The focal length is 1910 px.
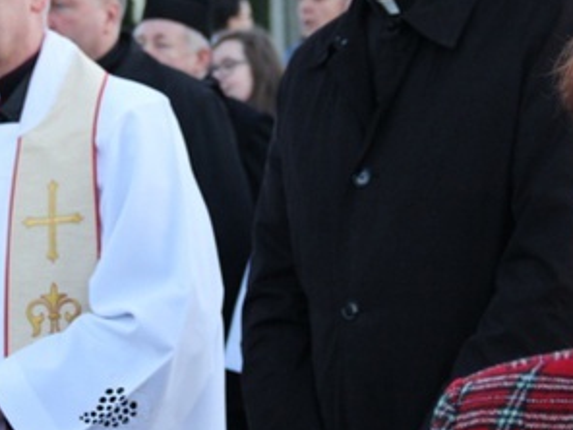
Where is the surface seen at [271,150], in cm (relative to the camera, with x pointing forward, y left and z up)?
(430, 3, 15)

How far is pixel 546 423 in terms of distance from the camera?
2630 mm

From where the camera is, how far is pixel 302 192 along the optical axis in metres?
4.01

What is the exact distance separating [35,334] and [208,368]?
42 cm

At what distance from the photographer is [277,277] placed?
13.7 ft

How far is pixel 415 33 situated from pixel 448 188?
363 mm

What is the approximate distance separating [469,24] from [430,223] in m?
0.43

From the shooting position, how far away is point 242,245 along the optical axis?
21.6 feet

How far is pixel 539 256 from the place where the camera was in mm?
3688

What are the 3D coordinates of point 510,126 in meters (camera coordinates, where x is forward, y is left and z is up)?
(3.80, -0.44, 0.17)

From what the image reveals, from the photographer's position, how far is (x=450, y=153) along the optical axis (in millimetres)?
3792

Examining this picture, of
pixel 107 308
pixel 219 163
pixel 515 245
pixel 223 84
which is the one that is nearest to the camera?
pixel 515 245

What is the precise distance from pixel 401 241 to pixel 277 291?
44cm

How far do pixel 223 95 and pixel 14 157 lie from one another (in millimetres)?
2993

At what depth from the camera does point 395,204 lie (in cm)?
381

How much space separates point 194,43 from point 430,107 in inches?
184

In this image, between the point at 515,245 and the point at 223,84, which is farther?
the point at 223,84

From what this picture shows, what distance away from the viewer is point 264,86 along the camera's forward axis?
8.63m

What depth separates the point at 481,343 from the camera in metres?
3.65

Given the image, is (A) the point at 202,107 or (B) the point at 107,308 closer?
(B) the point at 107,308

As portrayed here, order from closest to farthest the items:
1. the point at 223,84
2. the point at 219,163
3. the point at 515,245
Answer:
the point at 515,245, the point at 219,163, the point at 223,84

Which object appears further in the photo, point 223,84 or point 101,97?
point 223,84

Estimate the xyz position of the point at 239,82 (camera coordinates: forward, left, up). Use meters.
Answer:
(8.59, 0.21, 0.60)
